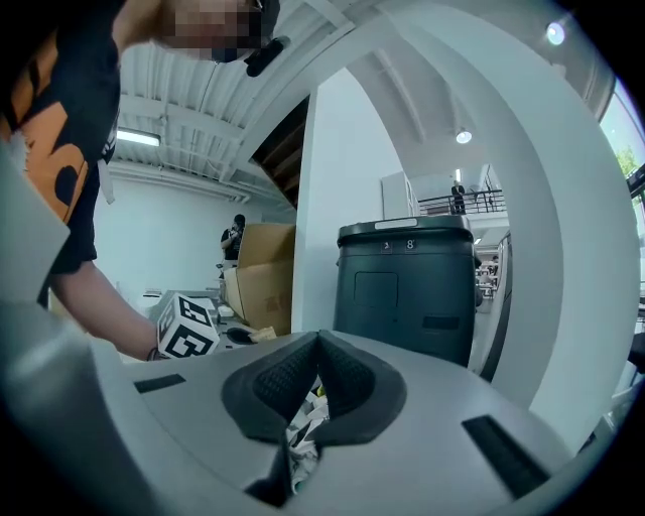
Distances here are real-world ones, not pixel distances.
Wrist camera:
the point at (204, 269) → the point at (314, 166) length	3.13 m
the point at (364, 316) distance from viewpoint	0.52 m
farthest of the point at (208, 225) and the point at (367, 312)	the point at (208, 225)
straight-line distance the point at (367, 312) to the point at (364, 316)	0.02 m
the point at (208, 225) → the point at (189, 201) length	0.65 m
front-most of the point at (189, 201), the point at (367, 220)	the point at (367, 220)
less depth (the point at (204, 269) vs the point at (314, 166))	the point at (314, 166)
